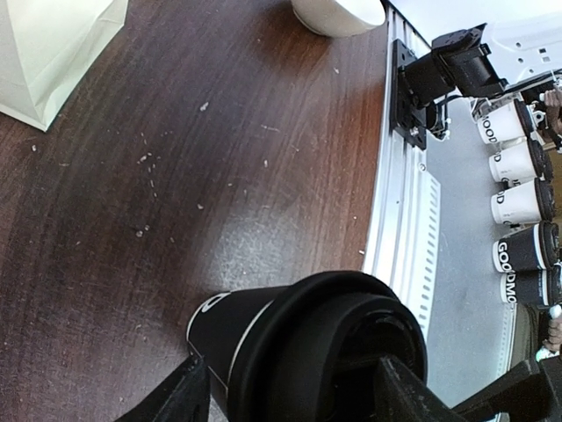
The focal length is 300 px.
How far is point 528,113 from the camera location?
47.1 cm

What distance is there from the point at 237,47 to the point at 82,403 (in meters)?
0.294

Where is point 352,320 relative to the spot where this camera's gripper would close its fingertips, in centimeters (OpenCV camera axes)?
(2.0, -1.9, 0.1)

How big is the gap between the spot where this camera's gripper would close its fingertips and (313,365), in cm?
1.3

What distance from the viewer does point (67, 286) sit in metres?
0.134

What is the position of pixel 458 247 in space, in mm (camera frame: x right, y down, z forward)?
(246, 40, 381)

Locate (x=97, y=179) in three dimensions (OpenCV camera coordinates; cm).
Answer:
(-11.7, -2.5, 15.5)

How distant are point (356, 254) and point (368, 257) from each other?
0.050 feet

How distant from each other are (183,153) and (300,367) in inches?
6.21

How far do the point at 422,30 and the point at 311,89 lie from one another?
0.407m

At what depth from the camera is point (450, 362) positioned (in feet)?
1.077

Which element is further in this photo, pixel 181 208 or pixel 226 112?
pixel 226 112

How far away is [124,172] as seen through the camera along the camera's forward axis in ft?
0.541

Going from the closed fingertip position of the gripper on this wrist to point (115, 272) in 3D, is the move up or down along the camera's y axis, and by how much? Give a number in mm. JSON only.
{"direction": "up", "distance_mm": 22}

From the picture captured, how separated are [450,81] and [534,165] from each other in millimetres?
330

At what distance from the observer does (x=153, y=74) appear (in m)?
0.184

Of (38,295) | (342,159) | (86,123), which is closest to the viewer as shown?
(38,295)

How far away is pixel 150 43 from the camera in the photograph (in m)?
0.185

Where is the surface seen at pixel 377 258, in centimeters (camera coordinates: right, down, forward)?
(8.5, 3.7, 27.7)

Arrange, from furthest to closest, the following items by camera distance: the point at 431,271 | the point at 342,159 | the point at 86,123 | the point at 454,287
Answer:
the point at 454,287, the point at 431,271, the point at 342,159, the point at 86,123

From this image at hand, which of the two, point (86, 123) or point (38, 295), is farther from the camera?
point (86, 123)

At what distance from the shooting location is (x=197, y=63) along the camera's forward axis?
0.673 ft

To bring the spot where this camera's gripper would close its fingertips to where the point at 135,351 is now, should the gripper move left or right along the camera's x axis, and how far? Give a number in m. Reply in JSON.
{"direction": "left", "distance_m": 0.093}

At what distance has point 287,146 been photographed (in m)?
0.240

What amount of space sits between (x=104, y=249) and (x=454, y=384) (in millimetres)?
445

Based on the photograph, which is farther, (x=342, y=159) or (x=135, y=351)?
(x=342, y=159)

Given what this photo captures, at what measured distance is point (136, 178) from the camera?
16.9cm
